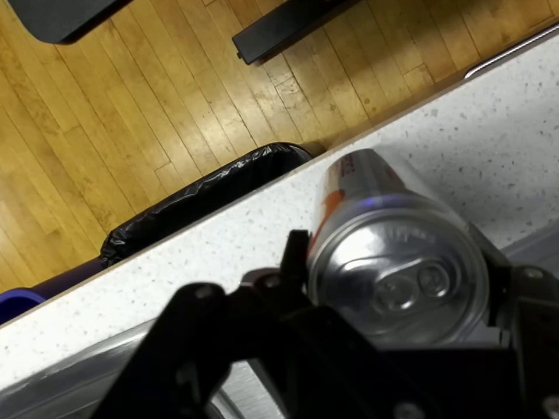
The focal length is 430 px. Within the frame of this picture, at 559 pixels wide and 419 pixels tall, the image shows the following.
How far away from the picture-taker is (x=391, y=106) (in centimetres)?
97.9

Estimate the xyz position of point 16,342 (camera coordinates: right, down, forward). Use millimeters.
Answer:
(-181, 92, 305)

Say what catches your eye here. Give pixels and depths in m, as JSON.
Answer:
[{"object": "black bag", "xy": [206, 192], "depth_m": 0.599}]

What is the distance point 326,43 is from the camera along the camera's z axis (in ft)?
3.208

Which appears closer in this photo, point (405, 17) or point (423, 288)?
point (423, 288)

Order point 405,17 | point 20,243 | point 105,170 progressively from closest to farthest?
point 405,17 → point 105,170 → point 20,243

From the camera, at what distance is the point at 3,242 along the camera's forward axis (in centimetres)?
127.4

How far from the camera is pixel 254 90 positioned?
1.033 m

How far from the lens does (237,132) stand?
1.061m

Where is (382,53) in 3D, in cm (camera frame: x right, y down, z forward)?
(23.4, -35.4, 95.9)

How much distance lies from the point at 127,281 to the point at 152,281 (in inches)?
0.67

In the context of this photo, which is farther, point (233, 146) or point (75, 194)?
point (75, 194)

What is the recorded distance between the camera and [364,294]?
13.0cm

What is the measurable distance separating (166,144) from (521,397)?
3.621ft

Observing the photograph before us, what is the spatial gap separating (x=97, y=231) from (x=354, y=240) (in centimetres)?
119.1

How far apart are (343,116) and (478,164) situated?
806 millimetres

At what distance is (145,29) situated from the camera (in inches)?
41.39

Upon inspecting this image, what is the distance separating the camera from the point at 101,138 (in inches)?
44.86
